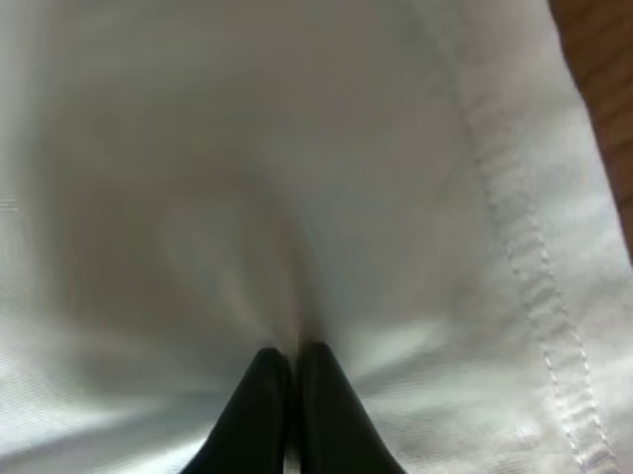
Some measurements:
(1) Right or left: which way to slide the gripper toward the stitched hem at (524, 277)?
Solution: right
(2) What's the image-vertical offset of the stitched hem at (524, 277) from the gripper's line in the wrist camera (cm)? Round it.
Solution: up by 2
(3) Compute the depth of the stitched hem at (524, 277) in camera coordinates. In cm, please. Round it. Just the number.
Solution: 9
